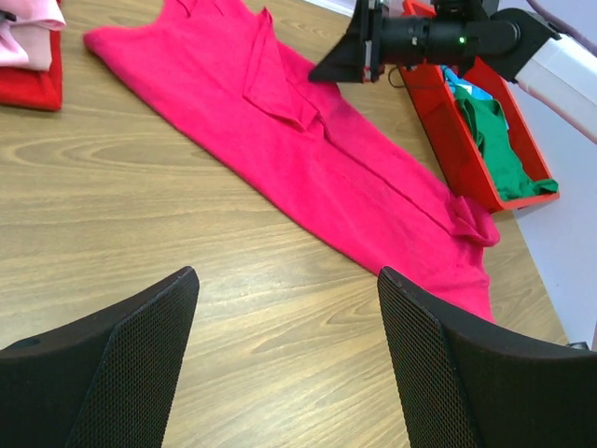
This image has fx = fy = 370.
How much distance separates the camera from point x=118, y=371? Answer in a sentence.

Point x=118, y=371 appears at a camera distance of 8.6 centimeters.

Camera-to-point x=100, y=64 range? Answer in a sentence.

Point x=100, y=64 is at a depth of 37.0 centimeters.

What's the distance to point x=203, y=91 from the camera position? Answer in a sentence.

The camera is separated from point x=203, y=91 by 42.4 centimeters.

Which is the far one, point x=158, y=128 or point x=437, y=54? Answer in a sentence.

When point x=158, y=128 and point x=437, y=54 are compared by camera distance, the farther is point x=437, y=54.

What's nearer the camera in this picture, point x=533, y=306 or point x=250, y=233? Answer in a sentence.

Between point x=533, y=306 and point x=250, y=233, the one closer to the camera is point x=250, y=233.

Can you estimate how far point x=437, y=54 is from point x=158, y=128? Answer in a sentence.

distance from point x=158, y=128 to point x=437, y=54 is roughly 34.1 centimeters

